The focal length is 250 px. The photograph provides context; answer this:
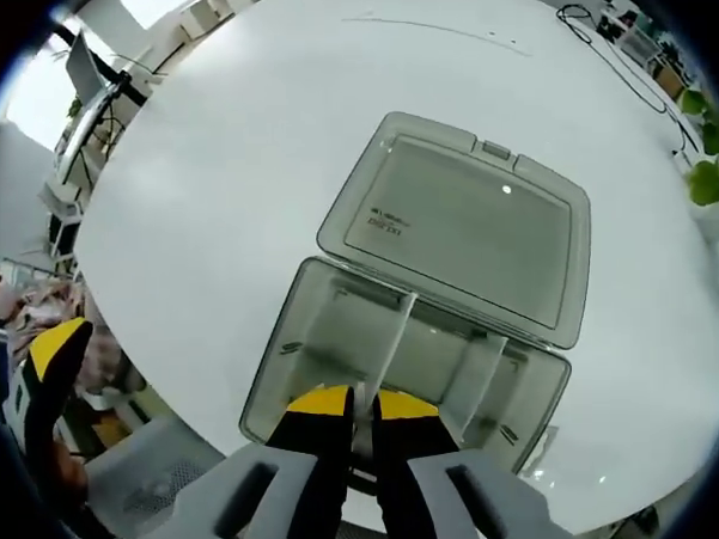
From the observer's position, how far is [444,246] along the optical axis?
0.14 m

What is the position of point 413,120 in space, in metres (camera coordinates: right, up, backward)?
(0.037, 0.106, -0.153)

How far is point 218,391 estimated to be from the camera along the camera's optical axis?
0.17 meters

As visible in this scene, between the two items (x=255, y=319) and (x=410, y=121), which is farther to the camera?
(x=255, y=319)

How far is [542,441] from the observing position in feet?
0.29

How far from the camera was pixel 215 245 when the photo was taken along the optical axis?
0.20 meters

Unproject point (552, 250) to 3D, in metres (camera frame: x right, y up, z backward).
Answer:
(0.120, 0.013, -0.125)

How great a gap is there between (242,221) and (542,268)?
224 millimetres

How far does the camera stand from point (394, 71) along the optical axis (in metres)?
0.21

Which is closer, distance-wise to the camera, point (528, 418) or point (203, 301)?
point (528, 418)

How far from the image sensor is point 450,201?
14.2cm

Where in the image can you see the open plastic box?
[275, 368]

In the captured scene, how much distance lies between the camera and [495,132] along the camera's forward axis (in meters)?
0.17

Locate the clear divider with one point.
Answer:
[388,340]

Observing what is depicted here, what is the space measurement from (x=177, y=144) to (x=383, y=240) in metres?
0.32

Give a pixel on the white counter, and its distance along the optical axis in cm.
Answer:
(219, 198), 20.5 cm

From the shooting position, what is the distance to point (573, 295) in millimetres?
112

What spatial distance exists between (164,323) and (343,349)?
0.609 ft

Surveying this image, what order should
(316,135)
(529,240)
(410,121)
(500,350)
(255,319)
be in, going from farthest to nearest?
(316,135) > (255,319) > (410,121) > (529,240) > (500,350)

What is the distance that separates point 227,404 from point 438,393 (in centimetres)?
16.4

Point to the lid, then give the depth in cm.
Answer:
(470, 216), 13.8 cm
